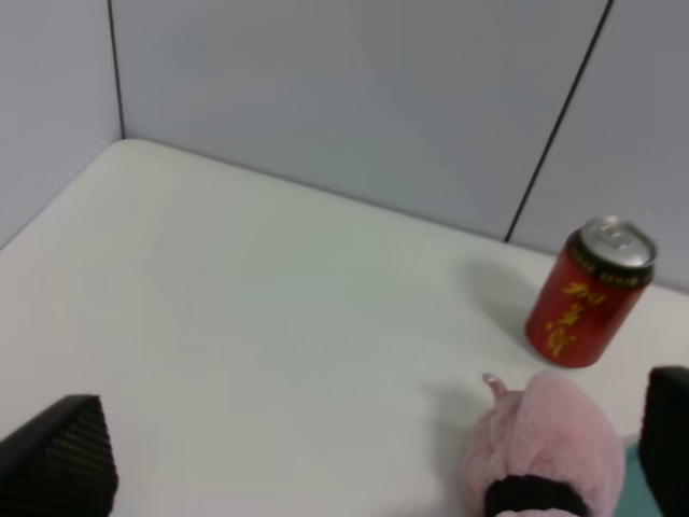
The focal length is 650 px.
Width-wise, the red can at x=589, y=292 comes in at 6.1 cm.
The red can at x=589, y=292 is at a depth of 47.1 cm.
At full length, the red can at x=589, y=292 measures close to 12.2 cm.
